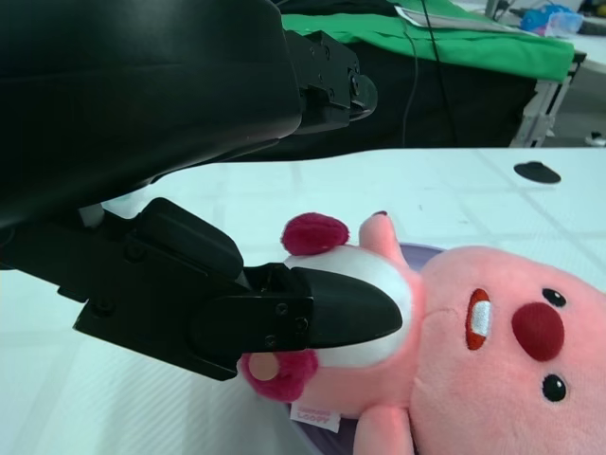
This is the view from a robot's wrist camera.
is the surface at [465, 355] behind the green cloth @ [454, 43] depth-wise no
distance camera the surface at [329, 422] 17.7 cm
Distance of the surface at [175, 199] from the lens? 40.2 cm
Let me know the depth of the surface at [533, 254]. 36.7 cm
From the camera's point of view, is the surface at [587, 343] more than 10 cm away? yes
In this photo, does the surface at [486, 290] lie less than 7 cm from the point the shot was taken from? no
